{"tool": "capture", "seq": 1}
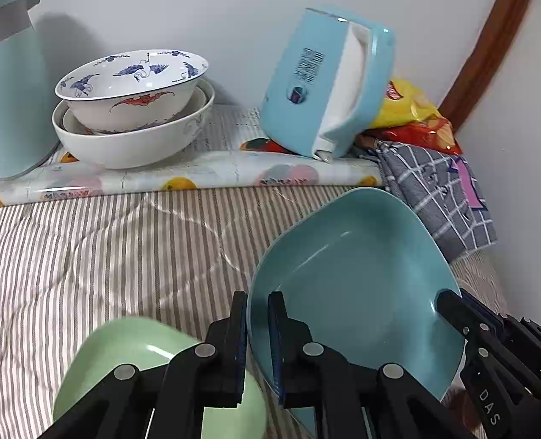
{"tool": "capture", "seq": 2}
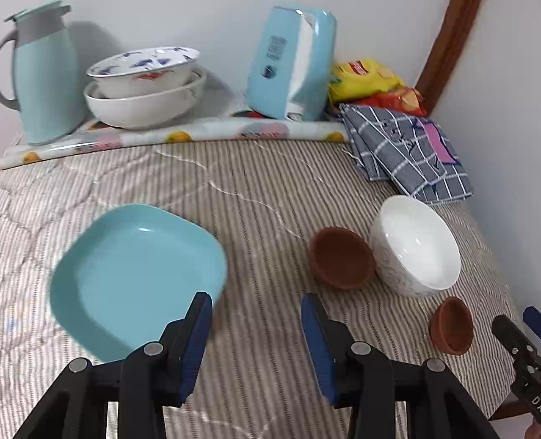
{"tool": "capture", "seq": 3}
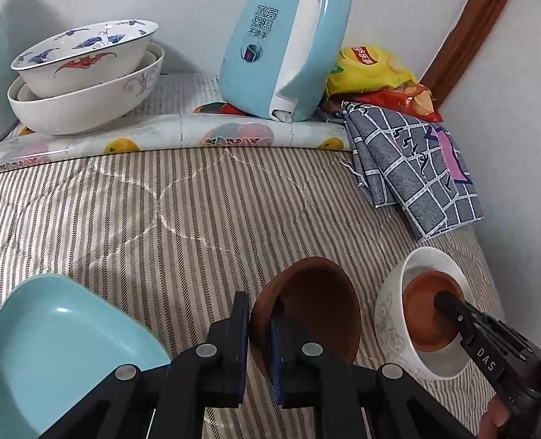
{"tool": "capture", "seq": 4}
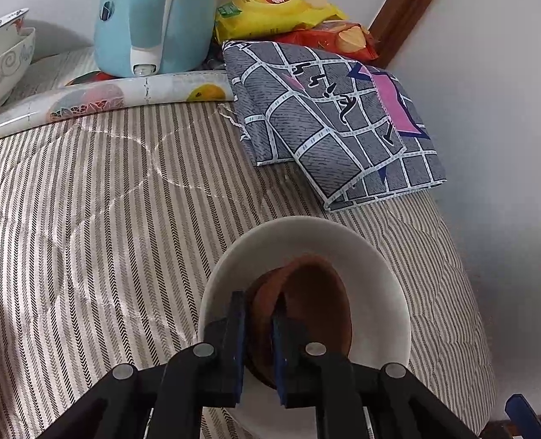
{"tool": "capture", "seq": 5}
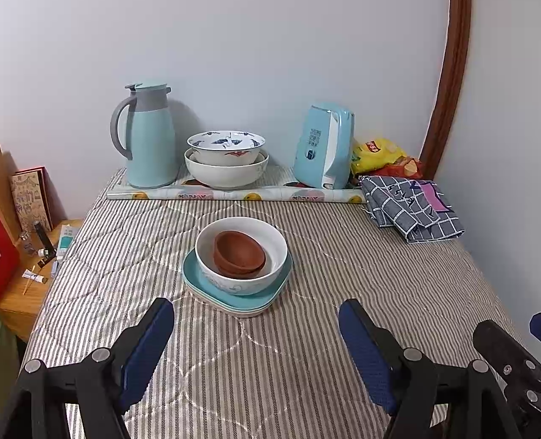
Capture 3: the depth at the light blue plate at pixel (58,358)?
roughly 4.5 inches

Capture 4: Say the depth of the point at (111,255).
roughly 5.9 inches

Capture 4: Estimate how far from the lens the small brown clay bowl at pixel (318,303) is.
roughly 5.3 inches

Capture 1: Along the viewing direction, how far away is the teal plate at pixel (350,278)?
roughly 5.9 inches

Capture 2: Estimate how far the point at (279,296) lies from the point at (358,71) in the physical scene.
roughly 18.7 inches

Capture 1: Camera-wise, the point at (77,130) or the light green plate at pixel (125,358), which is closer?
the light green plate at pixel (125,358)

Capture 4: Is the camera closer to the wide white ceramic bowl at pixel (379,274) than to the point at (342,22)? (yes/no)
yes

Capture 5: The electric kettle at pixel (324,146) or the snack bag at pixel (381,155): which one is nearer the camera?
the electric kettle

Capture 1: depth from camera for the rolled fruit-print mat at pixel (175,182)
roughly 10.1 inches

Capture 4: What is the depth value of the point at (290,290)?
roughly 5.0 inches

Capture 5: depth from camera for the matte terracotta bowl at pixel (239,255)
roughly 14.1 inches

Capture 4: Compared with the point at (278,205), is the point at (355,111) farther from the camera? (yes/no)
yes

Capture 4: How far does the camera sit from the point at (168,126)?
roughly 8.6 inches

